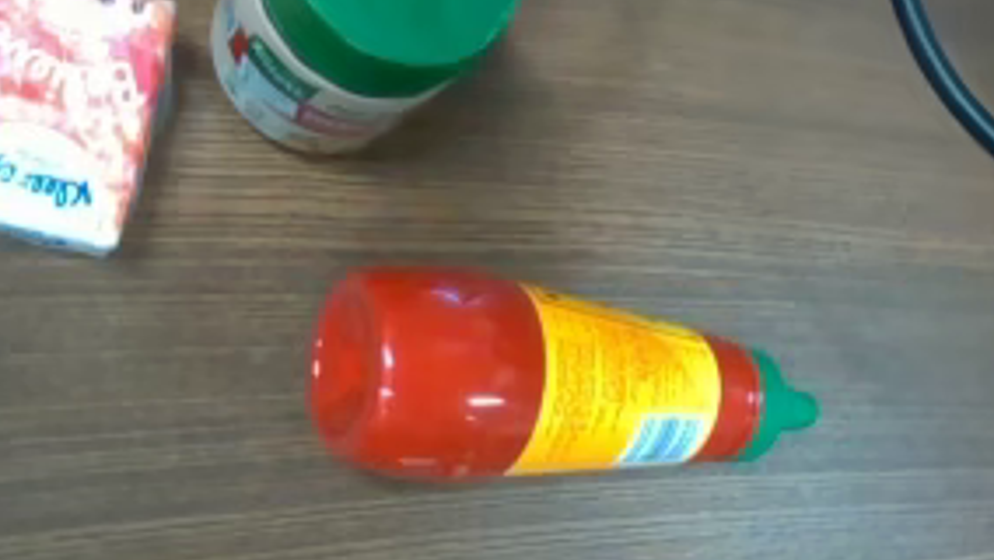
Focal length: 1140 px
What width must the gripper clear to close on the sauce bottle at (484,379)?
2.0 inches
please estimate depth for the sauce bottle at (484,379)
12.1 inches
